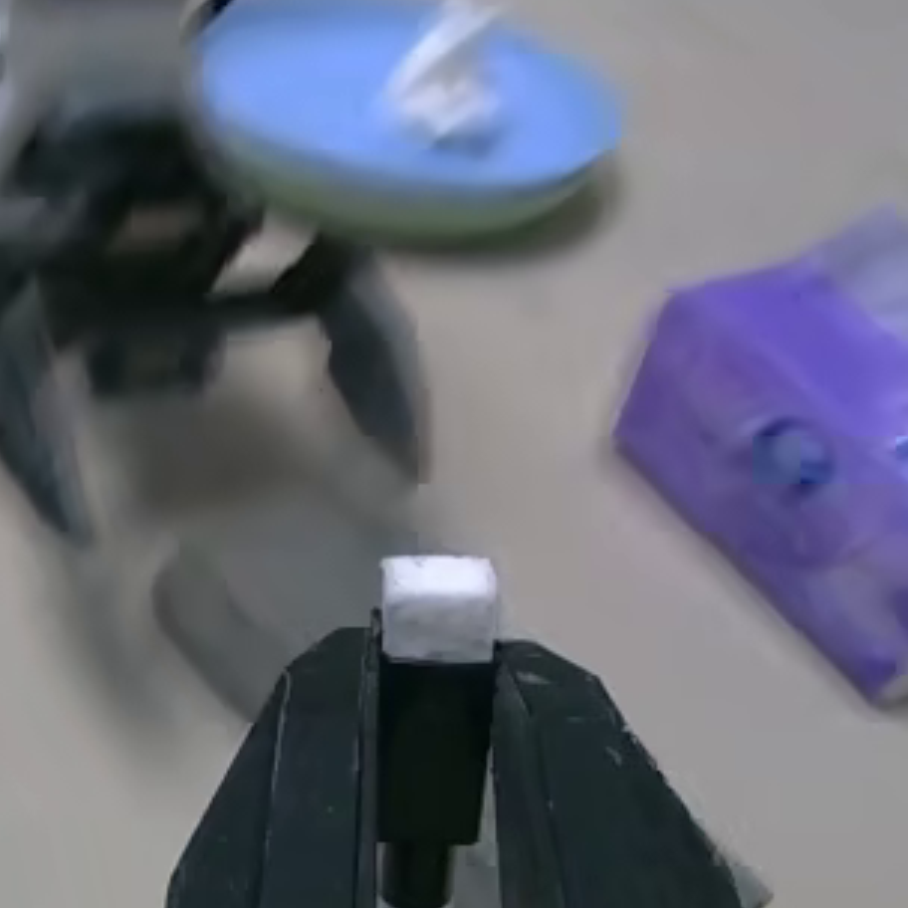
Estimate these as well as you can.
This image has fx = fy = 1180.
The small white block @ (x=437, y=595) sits 11.6 centimeters from the camera.
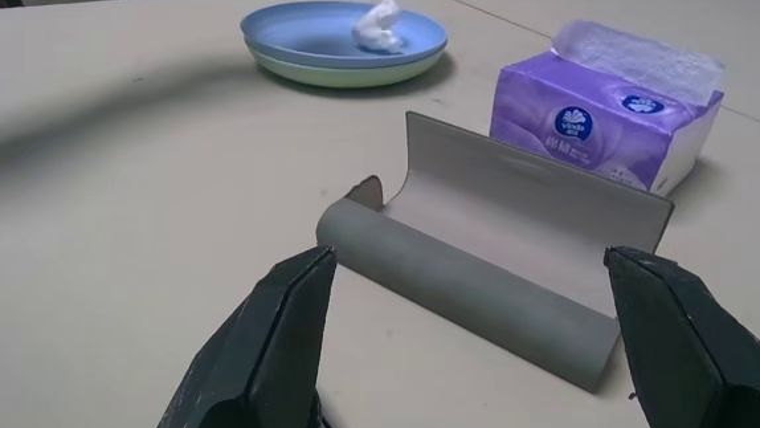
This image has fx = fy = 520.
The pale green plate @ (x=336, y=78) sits 43.1 centimeters from the camera.
